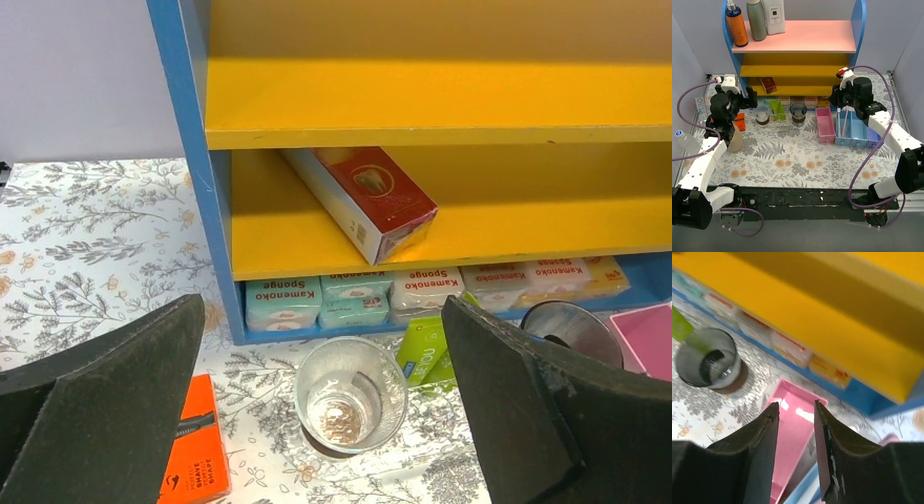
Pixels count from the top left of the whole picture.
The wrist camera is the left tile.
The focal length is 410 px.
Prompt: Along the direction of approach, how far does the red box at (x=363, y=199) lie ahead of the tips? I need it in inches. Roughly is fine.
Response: 6 inches

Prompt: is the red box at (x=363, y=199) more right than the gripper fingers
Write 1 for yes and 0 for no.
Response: 1

